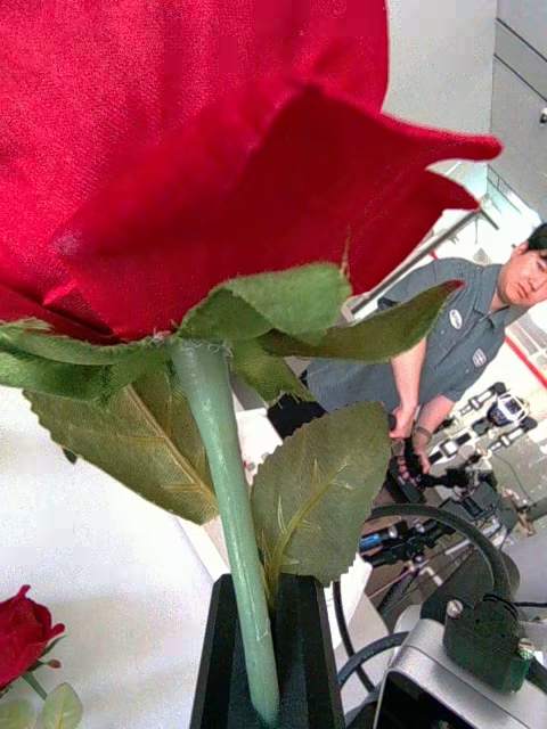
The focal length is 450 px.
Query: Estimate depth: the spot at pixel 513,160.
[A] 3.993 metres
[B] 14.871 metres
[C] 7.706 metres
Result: [A] 3.993 metres
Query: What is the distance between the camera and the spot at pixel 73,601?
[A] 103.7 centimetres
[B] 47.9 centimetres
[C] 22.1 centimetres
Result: [B] 47.9 centimetres
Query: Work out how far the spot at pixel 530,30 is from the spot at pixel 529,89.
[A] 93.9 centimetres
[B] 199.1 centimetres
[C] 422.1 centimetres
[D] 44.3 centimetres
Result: [D] 44.3 centimetres
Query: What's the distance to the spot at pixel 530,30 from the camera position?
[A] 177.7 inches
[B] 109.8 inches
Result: [B] 109.8 inches
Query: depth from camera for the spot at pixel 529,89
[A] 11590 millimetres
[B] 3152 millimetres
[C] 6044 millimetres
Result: [B] 3152 millimetres
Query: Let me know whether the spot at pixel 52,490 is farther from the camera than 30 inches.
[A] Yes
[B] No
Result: [B] No
